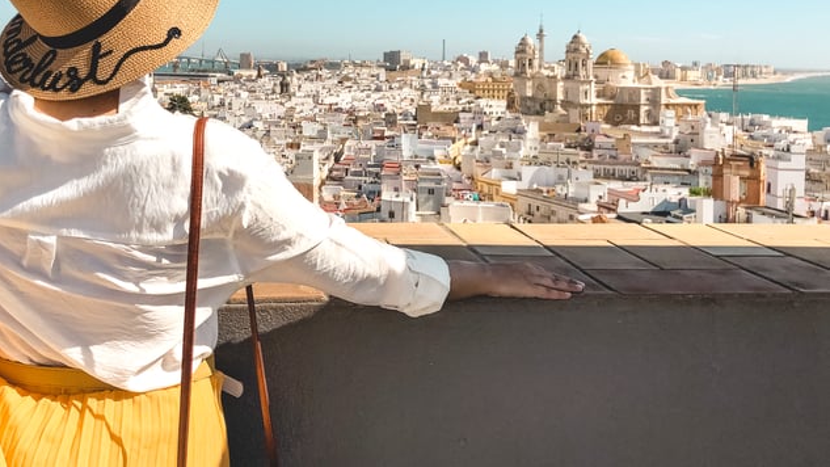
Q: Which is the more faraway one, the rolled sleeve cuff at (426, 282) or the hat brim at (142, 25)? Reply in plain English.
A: When the rolled sleeve cuff at (426, 282) and the hat brim at (142, 25) are compared by camera distance, the farther is the rolled sleeve cuff.
